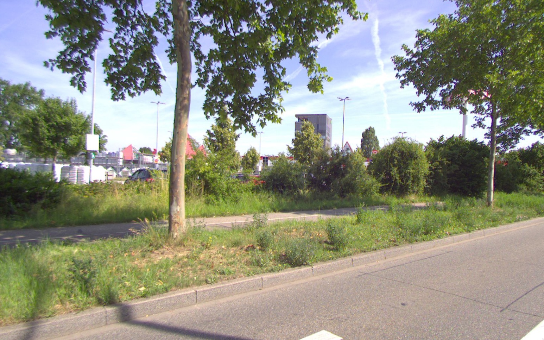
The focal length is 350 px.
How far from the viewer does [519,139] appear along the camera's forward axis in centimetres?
2638

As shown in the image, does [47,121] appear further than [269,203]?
Yes

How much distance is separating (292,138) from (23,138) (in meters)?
21.6

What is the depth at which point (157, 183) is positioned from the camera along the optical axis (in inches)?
570

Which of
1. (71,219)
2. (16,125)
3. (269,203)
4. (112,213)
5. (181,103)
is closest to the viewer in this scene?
(181,103)

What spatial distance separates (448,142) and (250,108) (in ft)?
87.3

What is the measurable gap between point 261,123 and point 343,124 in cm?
4170

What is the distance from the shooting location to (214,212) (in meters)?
13.5

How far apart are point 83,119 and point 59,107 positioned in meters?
2.87

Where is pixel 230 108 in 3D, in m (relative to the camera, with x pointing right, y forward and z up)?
(-1.00, 8.68, 1.45)

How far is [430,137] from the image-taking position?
1218 inches

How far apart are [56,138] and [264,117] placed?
27.5 meters

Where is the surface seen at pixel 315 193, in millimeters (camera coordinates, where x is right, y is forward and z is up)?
(2363, 18693, -1205)

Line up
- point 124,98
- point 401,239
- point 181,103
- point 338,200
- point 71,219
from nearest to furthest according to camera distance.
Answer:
point 181,103
point 401,239
point 124,98
point 71,219
point 338,200

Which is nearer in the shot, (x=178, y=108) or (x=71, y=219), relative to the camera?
(x=178, y=108)

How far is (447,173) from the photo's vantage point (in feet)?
98.2

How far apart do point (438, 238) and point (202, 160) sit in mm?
10784

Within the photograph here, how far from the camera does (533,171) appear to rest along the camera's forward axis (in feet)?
138

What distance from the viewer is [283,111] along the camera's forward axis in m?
8.10

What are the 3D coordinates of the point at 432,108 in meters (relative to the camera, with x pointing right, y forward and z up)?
(7.88, 16.87, 2.89)

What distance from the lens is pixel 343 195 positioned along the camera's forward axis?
831 inches

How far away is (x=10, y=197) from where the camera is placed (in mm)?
10710

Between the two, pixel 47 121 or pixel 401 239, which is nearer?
pixel 401 239
